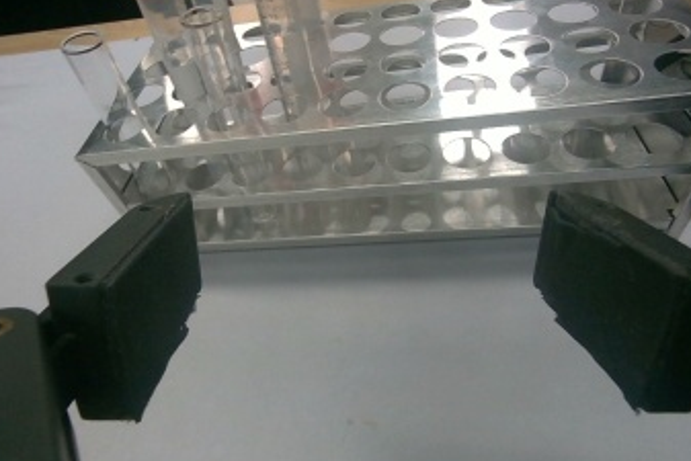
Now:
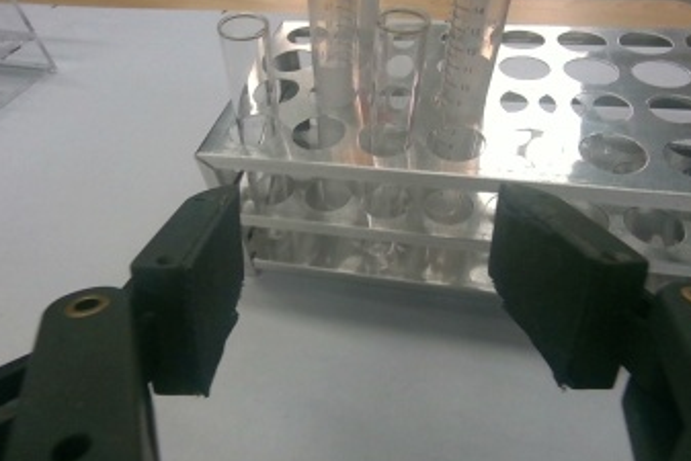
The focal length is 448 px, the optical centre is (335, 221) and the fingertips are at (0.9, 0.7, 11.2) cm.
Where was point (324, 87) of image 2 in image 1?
[180, 82]
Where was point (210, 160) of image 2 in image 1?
[92, 160]
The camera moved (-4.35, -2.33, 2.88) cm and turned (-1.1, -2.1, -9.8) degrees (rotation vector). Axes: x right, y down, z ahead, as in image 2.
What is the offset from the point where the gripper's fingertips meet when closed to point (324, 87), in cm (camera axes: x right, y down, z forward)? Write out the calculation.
Match in image 1: (180, 82)
Lens distortion: small
With the camera's turn undone = (180, 82) rotated by (1.1, 2.1, 9.8) degrees = (224, 51)
Disparity in x = 224 - 324 = -100 px
Pixels from centre = 224 - 335 = -111 px
Depth = (focal length · move right - pixels from centre · move ahead) / disparity = (448 · (-4.35) - (-111) · 2.88) / (-100) = (-1948.8 - (-319.68)) / (-100) = -1629.12 / (-100) = 16.3 cm
Right of the camera = (x - centre x) · depth / focal length = (324 - 335) · 16.3 / 448 = -0.4 cm
Down from the camera = (y - centre y) · depth / focal length = (87 - 221) · 16.3 / 448 = -4.9 cm
From the fingertips = (right, down, depth) - fingertips = (-0.4, -4.9, 16.3) - (0.9, 0.7, 11.2) = (-1.3, -5.6, 5.1) cm
Between the fingers? no
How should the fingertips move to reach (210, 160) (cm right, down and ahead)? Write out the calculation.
Match in image 1: (92, 160)
Lens distortion: small
With the camera's turn undone = (92, 160) rotated by (1.1, 2.1, 9.8) degrees = (126, 114)
Disparity in x = 126 - 210 = -84 px
Pixels from centre = 126 - 335 = -209 px
Depth = (focal length · move right - pixels from centre · move ahead) / disparity = (448 · (-4.35) - (-209) · 2.88) / (-84) = (-1948.8 - (-601.92)) / (-84) = -1346.88 / (-84) = 16.0 cm
Right of the camera = (x - centre x) · depth / focal length = (210 - 335) · 16.0 / 448 = -4.5 cm
Down from the camera = (y - centre y) · depth / focal length = (160 - 221) · 16.0 / 448 = -2.2 cm
From the fingertips = (right, down, depth) - fingertips = (-4.5, -2.2, 16.0) - (0.9, 0.7, 11.2) = (-5.4, -2.9, 4.8) cm
Between the fingers? no
